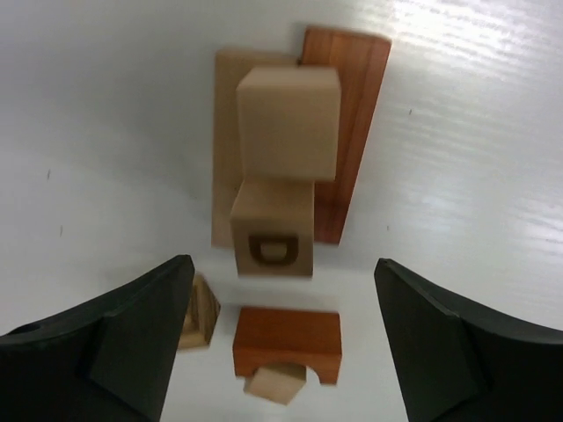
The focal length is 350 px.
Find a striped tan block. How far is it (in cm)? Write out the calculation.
Location: (202, 312)
Endpoints: (194, 348), (208, 286)
Span in pixels = sqrt((208 - 194)^2 + (348 - 286)^2) = 64 px
Physical span ≈ 3.4 cm
Depth = focal length * physical span / span in pixels = 350 * 3.4 / 64 = 18.6 cm
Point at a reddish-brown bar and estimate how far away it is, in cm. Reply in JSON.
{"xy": [352, 123], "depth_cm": 13.3}
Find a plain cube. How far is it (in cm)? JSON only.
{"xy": [288, 123], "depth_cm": 10.2}
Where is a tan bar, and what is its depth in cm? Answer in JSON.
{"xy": [225, 149], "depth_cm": 14.3}
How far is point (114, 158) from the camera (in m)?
0.163
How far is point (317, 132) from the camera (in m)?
0.103
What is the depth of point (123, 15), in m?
0.130
